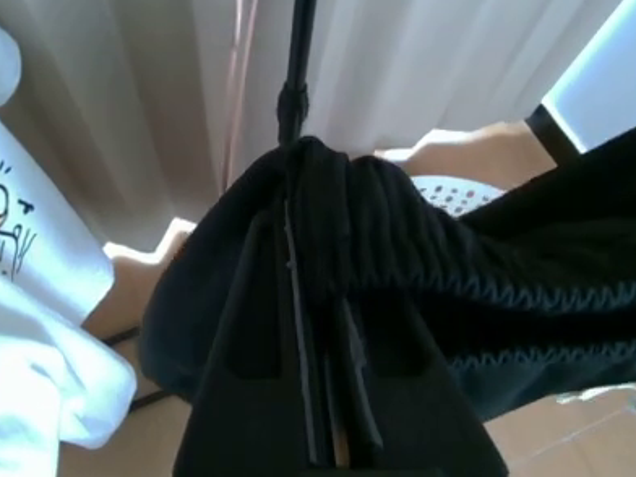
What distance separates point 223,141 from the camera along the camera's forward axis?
1.090 meters

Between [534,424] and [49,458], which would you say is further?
[534,424]

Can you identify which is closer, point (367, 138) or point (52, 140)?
point (52, 140)

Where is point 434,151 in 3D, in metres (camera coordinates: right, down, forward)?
(0.331, -0.252, 1.584)

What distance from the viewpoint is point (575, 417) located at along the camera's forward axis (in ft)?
4.268

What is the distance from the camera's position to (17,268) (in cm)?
64.3

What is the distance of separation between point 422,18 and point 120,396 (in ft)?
2.816

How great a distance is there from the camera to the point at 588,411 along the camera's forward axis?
131.0 centimetres

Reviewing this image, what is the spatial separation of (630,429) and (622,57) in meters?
0.878

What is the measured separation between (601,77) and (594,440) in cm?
88.4

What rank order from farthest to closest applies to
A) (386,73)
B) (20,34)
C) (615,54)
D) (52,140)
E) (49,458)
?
(615,54) > (386,73) > (52,140) > (20,34) > (49,458)

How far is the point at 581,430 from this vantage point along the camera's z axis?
4.226 feet

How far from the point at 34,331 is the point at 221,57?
0.562 m

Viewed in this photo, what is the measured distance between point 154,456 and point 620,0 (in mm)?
1453

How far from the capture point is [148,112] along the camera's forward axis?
0.919 metres

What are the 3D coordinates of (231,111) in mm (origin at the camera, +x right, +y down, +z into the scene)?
(-169, -246, 1016)

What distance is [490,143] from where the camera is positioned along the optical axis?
162.8cm

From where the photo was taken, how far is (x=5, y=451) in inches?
14.66

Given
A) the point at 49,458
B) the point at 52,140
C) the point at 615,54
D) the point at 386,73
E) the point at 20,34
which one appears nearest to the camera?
the point at 49,458

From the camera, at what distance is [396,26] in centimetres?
100.2

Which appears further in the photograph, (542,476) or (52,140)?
(542,476)

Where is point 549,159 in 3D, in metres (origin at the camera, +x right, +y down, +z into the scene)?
(0.674, -0.232, 1.631)

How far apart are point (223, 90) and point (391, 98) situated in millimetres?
446
